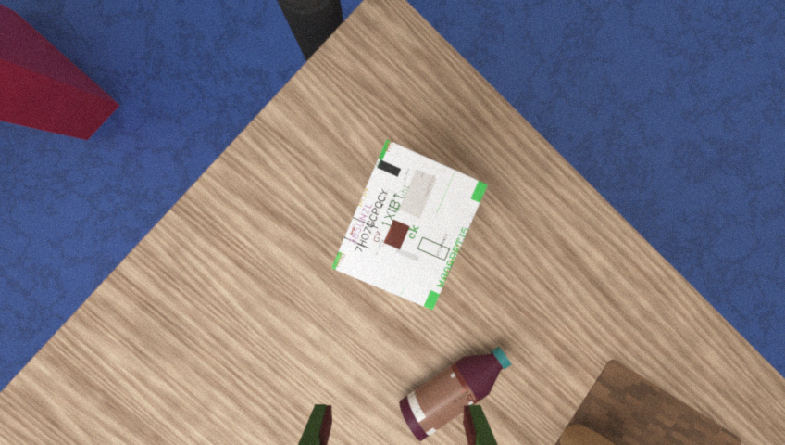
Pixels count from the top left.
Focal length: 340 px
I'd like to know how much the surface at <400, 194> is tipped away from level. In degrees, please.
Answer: about 0°
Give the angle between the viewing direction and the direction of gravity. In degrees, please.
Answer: about 4°
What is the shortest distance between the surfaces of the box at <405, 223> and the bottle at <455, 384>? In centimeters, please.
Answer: about 15.6 centimetres
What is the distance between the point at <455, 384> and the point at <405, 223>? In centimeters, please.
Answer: about 30.0 centimetres
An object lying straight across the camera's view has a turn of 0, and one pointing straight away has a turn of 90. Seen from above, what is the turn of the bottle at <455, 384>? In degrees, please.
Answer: about 34°
